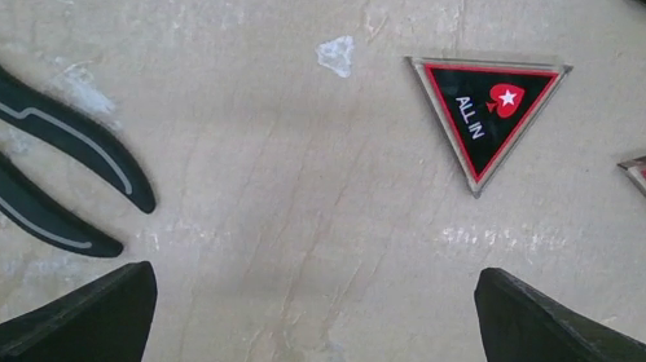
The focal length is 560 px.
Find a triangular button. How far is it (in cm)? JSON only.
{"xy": [490, 96], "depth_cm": 24.1}
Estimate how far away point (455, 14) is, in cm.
23.8
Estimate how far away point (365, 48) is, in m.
0.240
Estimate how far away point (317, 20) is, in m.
0.236
